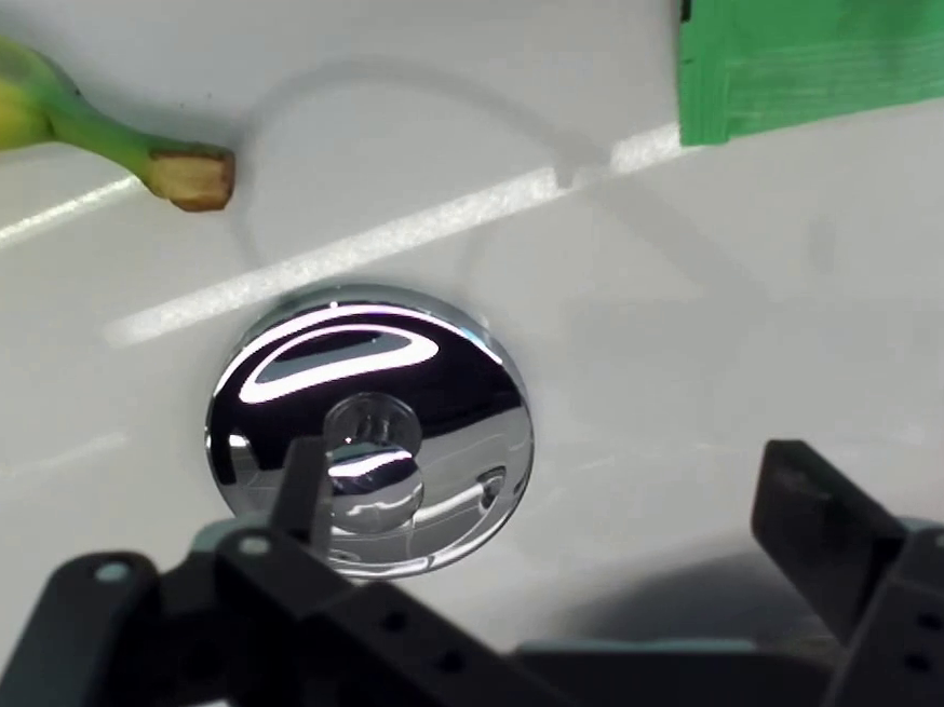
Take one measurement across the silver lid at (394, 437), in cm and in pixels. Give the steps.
Real span ~ 12.4 cm
Edge pixels: (237, 352), (515, 504)
Apparent span = sqrt((515 - 237)**2 + (504 - 352)**2) = 317 px
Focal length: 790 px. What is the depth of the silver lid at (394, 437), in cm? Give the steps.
Distance from the camera = focal length * real span / apparent span = 790 * 12.4 / 317 = 30.9 cm
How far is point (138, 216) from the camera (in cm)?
28.3
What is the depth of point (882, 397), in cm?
30.3
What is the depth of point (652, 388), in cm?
30.7
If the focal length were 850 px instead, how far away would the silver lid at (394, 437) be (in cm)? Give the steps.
Distance from the camera = focal length * real span / apparent span = 850 * 12.4 / 317 = 33.2 cm
